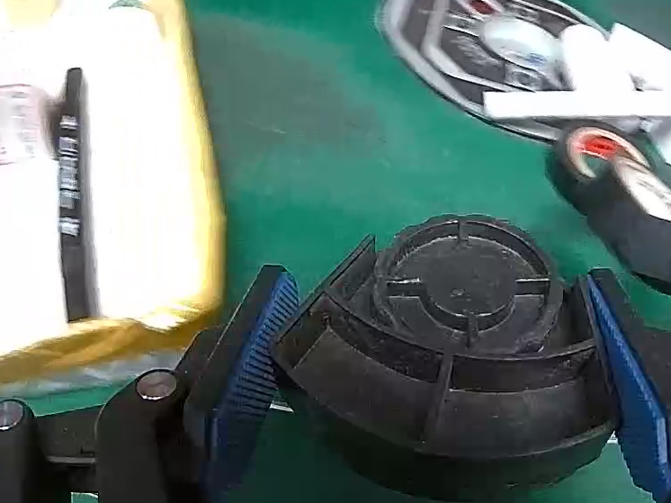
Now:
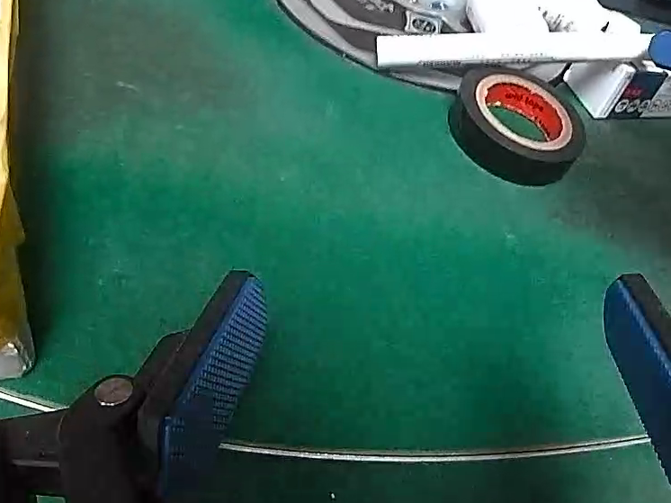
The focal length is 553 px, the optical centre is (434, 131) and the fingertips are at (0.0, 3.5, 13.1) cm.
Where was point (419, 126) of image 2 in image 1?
[522, 172]
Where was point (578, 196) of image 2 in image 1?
[654, 236]
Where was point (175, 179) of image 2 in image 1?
[319, 214]
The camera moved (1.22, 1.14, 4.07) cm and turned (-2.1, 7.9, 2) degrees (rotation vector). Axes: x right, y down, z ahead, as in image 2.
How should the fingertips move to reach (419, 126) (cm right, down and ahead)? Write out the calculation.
Match in image 1: (522, 172)
Lens distortion: small
With the camera's turn undone = (522, 172) rotated by (2.1, -7.9, -2) degrees = (446, 150)
Disparity in x = 446 − 419 = 27 px
Pixels from centre = 446 − 434 = 12 px
Depth = (focal length × move right − pixels from centre × move ahead) / disparity = (553 × 1.22 − 12 × 4.07) / 27 = (674.66 − 48.84) / 27 = 625.82 / 27 = 23.2 cm
Right of the camera = (x − centre x) × depth / focal length = (419 − 434) × 23.2 / 553 = -0.6 cm
Down from the camera = (y − centre y) × depth / focal length = (126 − 131) × 23.2 / 553 = -0.2 cm
From the fingertips = (right, down, depth) − fingertips = (-0.6, -0.2, 23.2) − (0.0, 3.5, 13.1) = (-0.6, -3.7, 10.1) cm
Is that point where the fingertips would close? no
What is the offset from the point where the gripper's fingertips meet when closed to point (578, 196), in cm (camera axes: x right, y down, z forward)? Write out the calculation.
Match in image 1: (654, 236)
Lens distortion: too large to triangulate
Estimated depth ≈ 23.4 cm
Right of the camera ≈ 6.3 cm
Down from the camera ≈ 2.8 cm
From the fingertips = (right, down, depth) − fingertips = (6.3, 2.8, 23.4) − (0.0, 3.5, 13.1) = (6.3, -0.7, 10.3) cm
Is that point where the fingertips would close? no
